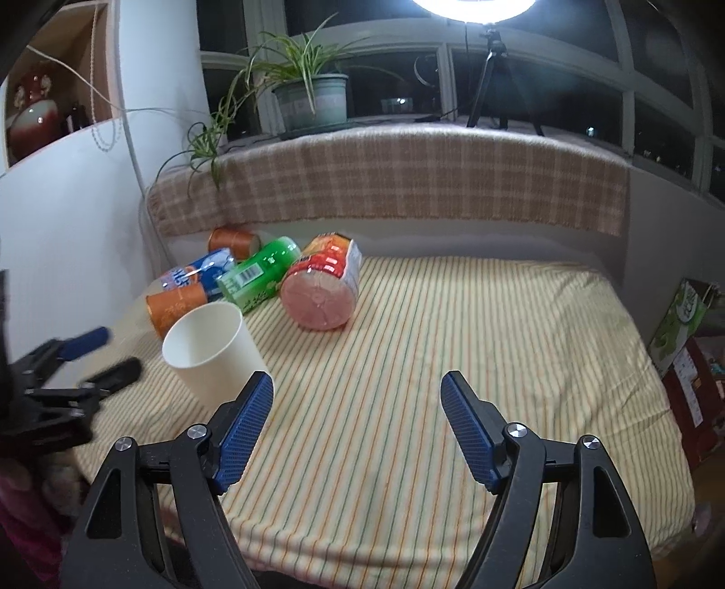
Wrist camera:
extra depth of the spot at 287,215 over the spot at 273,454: 9 inches.
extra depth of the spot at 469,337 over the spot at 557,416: 4 inches.
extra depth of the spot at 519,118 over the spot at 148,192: 13 inches.
